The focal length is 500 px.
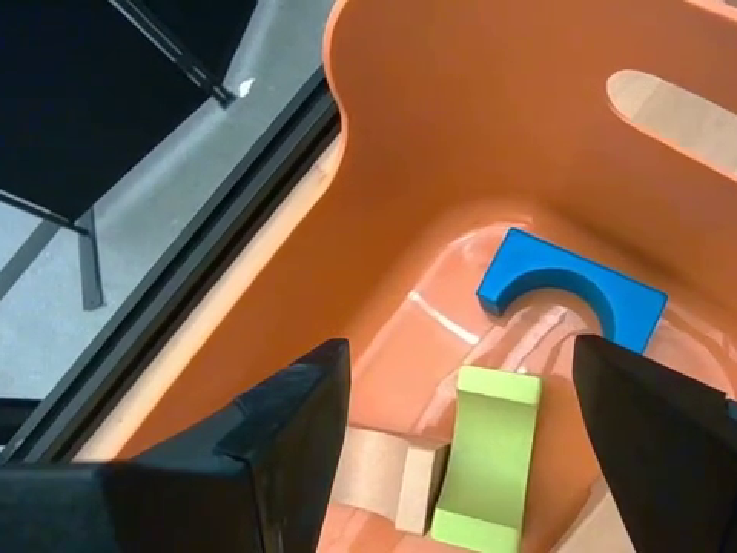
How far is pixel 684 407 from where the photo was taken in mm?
66

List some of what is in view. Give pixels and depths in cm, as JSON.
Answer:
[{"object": "orange bin", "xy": [535, 169], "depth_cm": 17.7}]

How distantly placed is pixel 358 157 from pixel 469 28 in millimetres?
51

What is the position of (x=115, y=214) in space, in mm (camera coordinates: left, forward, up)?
(665, 1379, 164)

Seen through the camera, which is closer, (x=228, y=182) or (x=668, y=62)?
(x=668, y=62)

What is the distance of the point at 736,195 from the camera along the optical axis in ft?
0.402

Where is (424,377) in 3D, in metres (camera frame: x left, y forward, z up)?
(-0.023, 0.203, -0.041)

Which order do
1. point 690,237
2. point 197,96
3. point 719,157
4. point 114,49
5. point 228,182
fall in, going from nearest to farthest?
1. point 690,237
2. point 719,157
3. point 228,182
4. point 114,49
5. point 197,96

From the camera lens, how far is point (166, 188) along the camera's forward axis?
4.415ft

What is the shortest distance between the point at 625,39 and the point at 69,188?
4.787 feet

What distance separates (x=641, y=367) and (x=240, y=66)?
1.471 m

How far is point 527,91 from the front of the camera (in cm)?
14.4

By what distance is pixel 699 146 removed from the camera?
0.197 m

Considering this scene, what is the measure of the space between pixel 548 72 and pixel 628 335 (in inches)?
3.51

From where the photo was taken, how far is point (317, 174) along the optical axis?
250mm

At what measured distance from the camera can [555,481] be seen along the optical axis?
17.9cm

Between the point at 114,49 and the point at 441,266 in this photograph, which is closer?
the point at 441,266

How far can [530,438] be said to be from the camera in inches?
6.74
